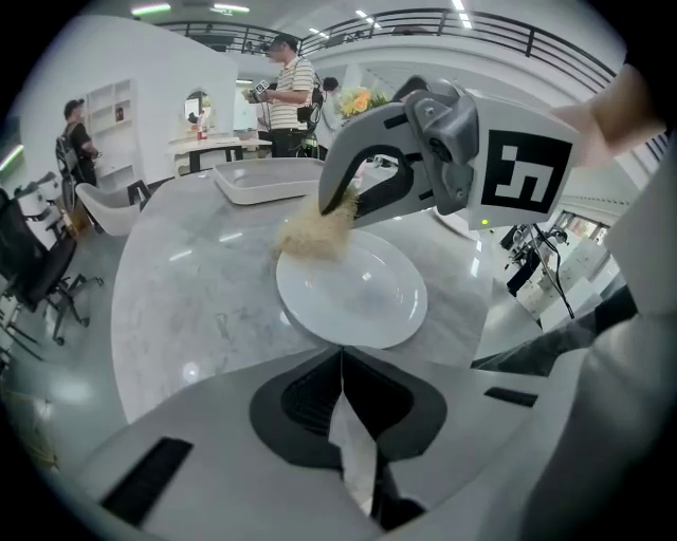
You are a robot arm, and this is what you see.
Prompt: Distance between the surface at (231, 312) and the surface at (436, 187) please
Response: My estimate is 18.7 cm.

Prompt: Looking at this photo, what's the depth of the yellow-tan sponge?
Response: Depth: 13.6 cm.

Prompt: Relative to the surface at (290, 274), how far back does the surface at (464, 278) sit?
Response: By about 7.8 cm.

